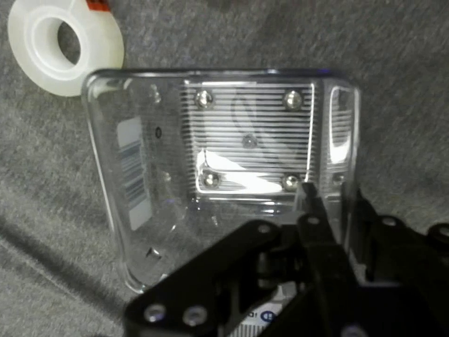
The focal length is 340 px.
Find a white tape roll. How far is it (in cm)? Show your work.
Location: (101, 46)
Edge pixels: (11, 48), (124, 48)
Apparent size = 124 - 11 = 113 px
Real size ≈ 6.0 cm
Depth = focal length · real size / apparent size = 340 · 6.0 / 113 = 18.1 cm
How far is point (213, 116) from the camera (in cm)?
21.0
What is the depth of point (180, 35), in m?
0.19
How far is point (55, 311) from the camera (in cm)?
27.8
